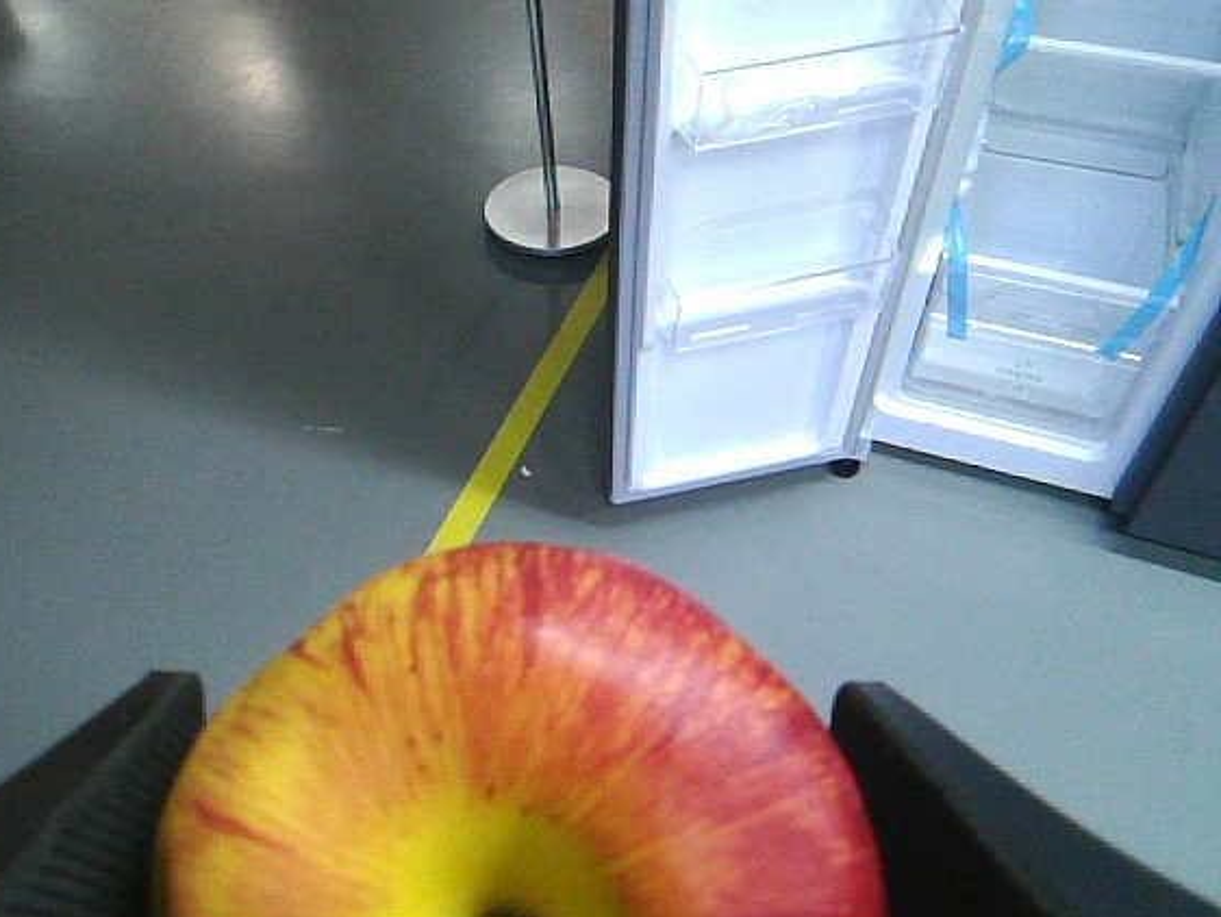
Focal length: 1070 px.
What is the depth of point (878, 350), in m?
1.45
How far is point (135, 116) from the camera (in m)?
2.50
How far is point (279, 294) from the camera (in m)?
2.02
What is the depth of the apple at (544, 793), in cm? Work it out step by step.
True span ≈ 6.1 cm
Opposite edges: (172, 793), (857, 793)
Span in the image = 857 - 172 = 685 px
Distance from the camera = focal length × true span / span in the image = 1070 × 6.1 / 685 = 9.5 cm
